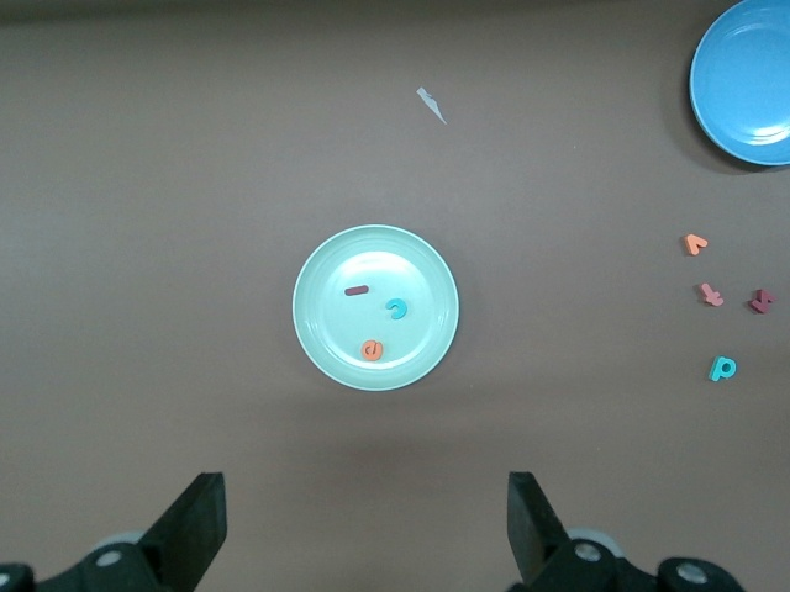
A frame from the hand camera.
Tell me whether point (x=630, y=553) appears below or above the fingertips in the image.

In the image, point (x=630, y=553) is below the fingertips.

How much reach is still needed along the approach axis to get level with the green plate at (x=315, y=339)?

The approach-axis offset between the TCP and the green plate at (x=315, y=339) is 16.3 inches.

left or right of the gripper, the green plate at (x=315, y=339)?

To bring the tool in line with the green plate at (x=315, y=339), nudge it left.

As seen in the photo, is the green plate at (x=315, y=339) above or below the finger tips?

In the photo, the green plate at (x=315, y=339) is above the finger tips.

